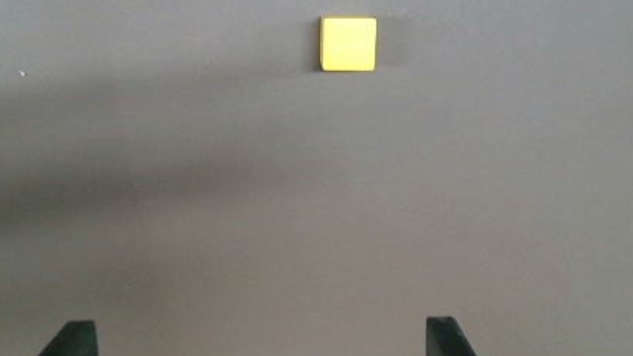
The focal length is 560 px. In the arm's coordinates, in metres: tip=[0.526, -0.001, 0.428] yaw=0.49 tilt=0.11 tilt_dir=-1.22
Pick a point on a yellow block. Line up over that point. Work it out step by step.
Yellow block: pixel (348, 36)
Where the gripper would land: (290, 89)
Offset right in the picture ≈ 0.057 m
Offset up in the picture ≈ 0.057 m
Picture right, in the arm's axes = (cos(yaw), sin(yaw)) = (cos(0.49), sin(0.49)) = (0.882, 0.471)
Picture up, in the arm's axes = (-sin(yaw), cos(yaw)) = (-0.471, 0.882)
Move = offset right × picture right + offset up × picture up = 0.057 × (0.882, 0.471) + 0.057 × (-0.471, 0.882) = (0.023, 0.077) m
Target = tip + move = (0.526, -0.001) + (0.023, 0.077) = (0.549, 0.076) m
Distance to move = √(0.023² + 0.077²) = 0.080 m
Lined up to begin with (within 0.02 m)? 0.080 ≥ 0.02, so no
